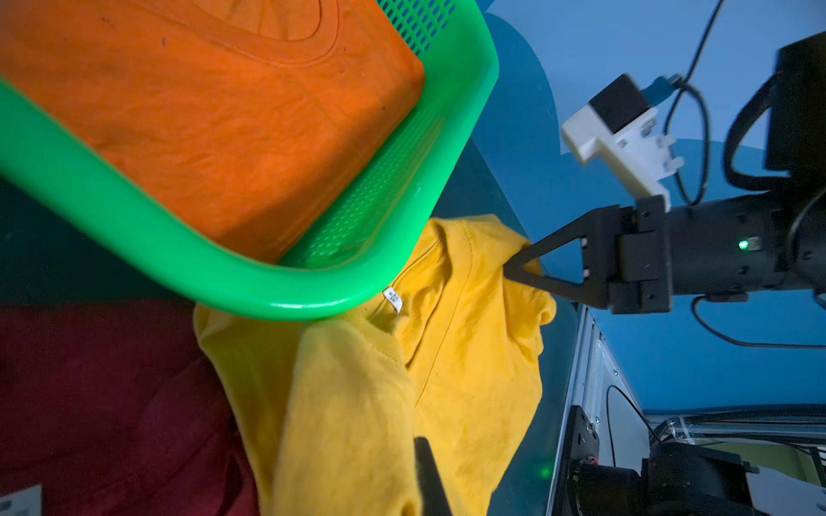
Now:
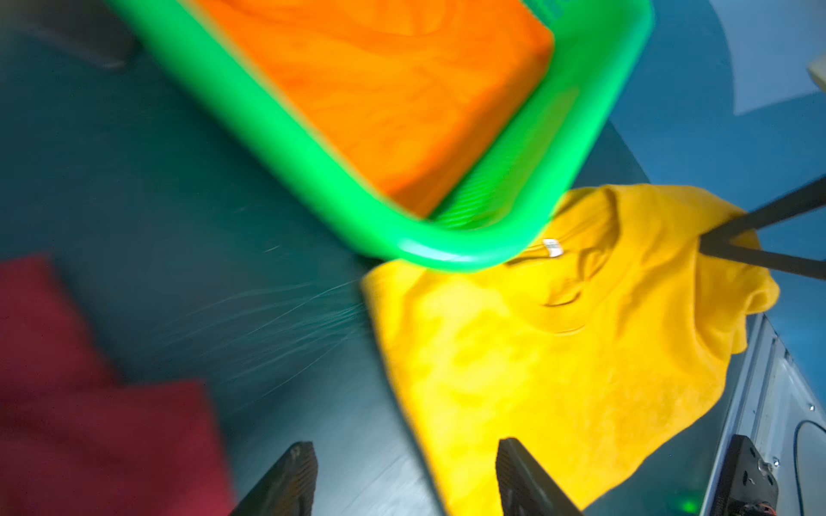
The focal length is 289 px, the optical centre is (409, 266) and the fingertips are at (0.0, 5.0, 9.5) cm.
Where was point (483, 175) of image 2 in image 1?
[359, 197]
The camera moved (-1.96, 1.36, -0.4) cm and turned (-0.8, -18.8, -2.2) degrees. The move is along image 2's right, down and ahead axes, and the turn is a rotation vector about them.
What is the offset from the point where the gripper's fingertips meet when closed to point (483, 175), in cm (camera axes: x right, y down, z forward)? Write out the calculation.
In image 1: (359, 197)
Lens distortion: small
Without the rotation = (359, 197) rotated by (0.8, 18.8, 2.2) degrees = (457, 193)
Parallax in x = 457 - 483 = -26 px
Pixels from centre = 457 - 409 = 48 px
Depth = (focal length × move right - pixels from centre × move ahead) / parallax = (289 × (-1.96) - 48 × (-0.4)) / (-26) = (-566.44 - (-19.2)) / (-26) = -547.24 / (-26) = 21.0 cm
Right of the camera ≈ 5.4 cm
Down from the camera ≈ -6.2 cm
Offset = (right, down, depth) - fingertips = (5.4, -6.2, 21.0) - (0.0, 5.0, 9.5) = (5.4, -11.2, 11.5) cm
If I closed now, would that point be between the fingertips? no
